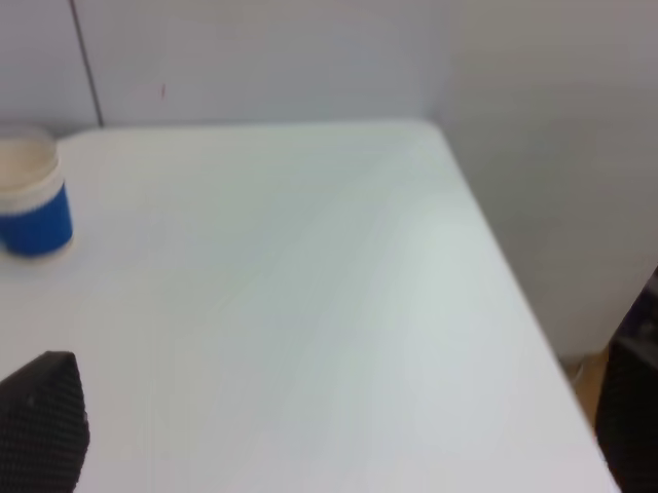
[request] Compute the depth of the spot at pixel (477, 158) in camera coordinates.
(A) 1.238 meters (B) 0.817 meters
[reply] B
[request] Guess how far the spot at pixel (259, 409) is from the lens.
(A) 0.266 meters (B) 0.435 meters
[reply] B
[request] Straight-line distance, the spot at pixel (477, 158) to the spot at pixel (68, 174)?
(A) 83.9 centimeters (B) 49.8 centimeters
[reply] B
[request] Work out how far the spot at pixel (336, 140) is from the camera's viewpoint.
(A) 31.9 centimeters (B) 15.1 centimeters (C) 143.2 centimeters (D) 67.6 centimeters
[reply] D
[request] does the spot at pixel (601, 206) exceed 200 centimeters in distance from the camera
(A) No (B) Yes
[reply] A
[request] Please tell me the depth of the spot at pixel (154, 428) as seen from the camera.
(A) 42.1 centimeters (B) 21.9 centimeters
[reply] A
